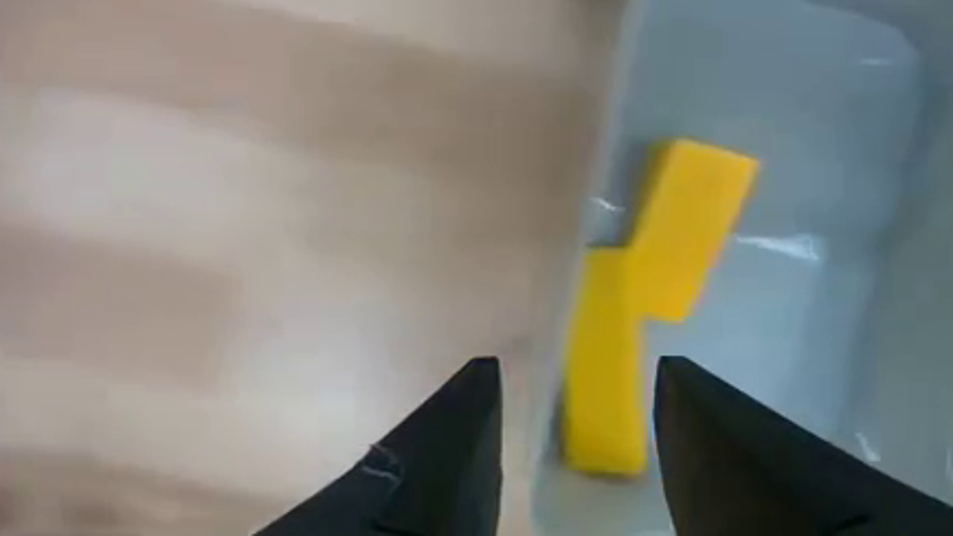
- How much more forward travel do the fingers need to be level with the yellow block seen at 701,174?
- About 13.5 centimeters.
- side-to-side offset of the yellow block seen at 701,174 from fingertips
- Right 4.6 centimeters.
